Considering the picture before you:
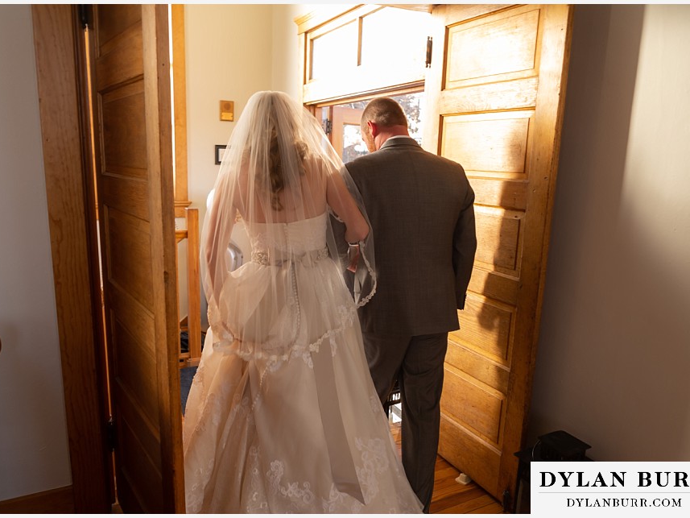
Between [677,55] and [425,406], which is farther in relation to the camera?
[425,406]

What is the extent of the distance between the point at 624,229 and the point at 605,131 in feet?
1.15

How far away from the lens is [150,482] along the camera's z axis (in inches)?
65.6

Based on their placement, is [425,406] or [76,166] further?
[425,406]

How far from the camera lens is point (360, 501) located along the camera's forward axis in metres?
1.83

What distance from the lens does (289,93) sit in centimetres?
418

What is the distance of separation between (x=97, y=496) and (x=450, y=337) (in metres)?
1.59

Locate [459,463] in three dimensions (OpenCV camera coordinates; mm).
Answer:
(521, 935, 2468)

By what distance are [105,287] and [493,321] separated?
5.00 ft

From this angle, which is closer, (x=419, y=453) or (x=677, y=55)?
(x=677, y=55)

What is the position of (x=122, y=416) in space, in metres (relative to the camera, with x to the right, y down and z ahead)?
(-0.80, 0.57, 1.91)

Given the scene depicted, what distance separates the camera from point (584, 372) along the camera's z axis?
2.04 meters

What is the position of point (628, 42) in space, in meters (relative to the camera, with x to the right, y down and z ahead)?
(0.94, -0.72, 1.81)

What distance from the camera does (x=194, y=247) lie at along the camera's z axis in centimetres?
360

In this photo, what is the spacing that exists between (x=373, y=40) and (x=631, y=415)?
243 centimetres

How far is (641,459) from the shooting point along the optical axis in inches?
72.3

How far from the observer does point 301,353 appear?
5.93 ft

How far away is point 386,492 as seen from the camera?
195 centimetres

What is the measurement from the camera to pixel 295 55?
4061 mm

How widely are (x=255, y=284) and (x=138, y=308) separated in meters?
0.42

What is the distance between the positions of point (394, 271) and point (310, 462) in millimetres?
750
